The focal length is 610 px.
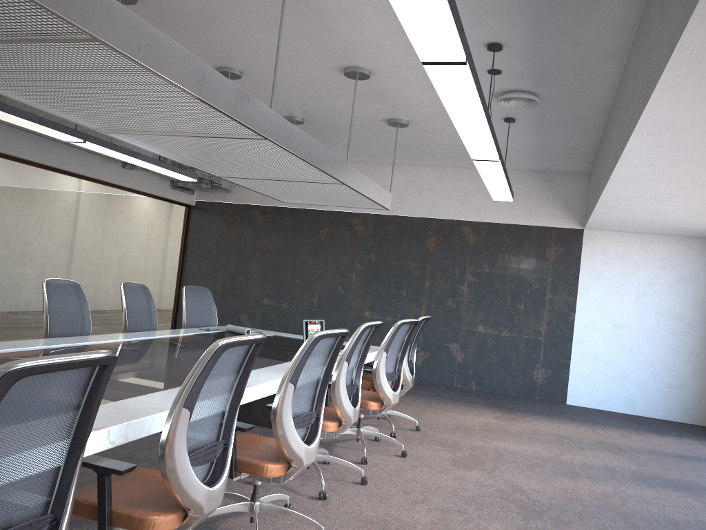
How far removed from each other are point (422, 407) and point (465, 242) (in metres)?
3.02

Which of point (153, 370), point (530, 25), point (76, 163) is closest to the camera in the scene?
point (153, 370)

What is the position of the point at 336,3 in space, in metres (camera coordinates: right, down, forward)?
(-0.12, -1.84, 4.32)

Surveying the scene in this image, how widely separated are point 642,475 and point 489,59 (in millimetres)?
3836

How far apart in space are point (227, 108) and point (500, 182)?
2878 millimetres

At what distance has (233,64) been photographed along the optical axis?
585 cm

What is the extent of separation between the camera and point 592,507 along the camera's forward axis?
4374 mm

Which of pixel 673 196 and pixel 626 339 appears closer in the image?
pixel 673 196

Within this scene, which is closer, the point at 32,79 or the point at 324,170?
the point at 32,79

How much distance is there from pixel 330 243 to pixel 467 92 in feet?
22.9

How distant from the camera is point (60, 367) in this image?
1451 mm

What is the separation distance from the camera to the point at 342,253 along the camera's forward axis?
9.98 metres

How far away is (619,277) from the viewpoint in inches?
343

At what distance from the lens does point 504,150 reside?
26.5ft

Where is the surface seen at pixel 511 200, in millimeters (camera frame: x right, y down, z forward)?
(1673, -681, 6463)

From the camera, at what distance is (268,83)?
6.33m

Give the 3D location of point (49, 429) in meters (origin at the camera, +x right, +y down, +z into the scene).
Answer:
(-0.83, 0.45, 1.67)

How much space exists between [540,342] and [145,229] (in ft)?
20.9

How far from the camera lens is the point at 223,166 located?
551cm

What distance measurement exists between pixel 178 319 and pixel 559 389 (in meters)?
6.44

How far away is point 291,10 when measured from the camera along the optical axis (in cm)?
451

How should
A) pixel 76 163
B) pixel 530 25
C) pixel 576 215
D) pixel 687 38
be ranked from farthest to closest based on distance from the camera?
pixel 576 215 > pixel 76 163 > pixel 530 25 > pixel 687 38
